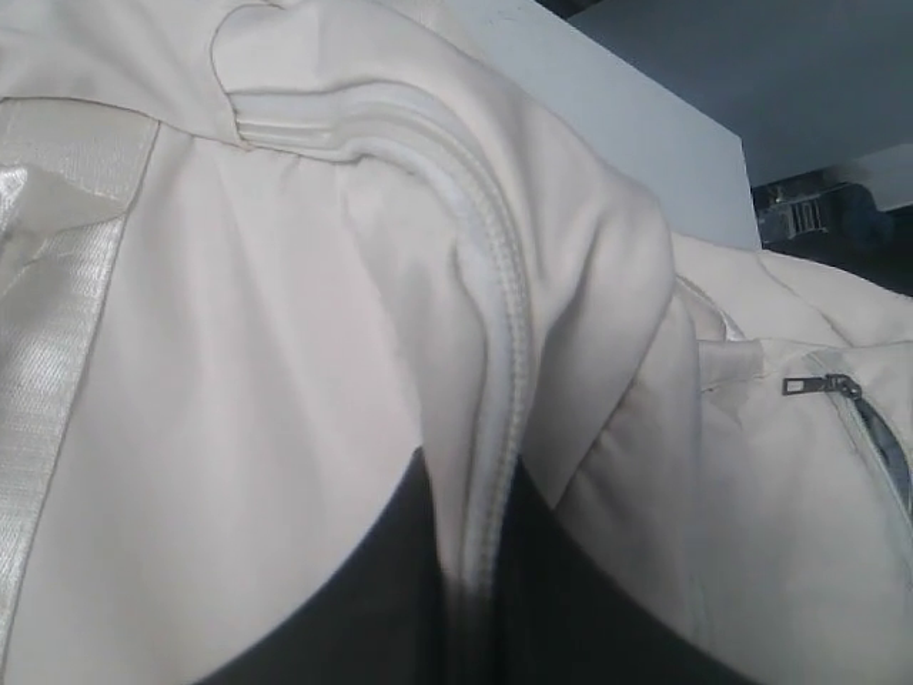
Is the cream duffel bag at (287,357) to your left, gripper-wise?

yes

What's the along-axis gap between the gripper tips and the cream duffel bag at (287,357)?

9.9 centimeters

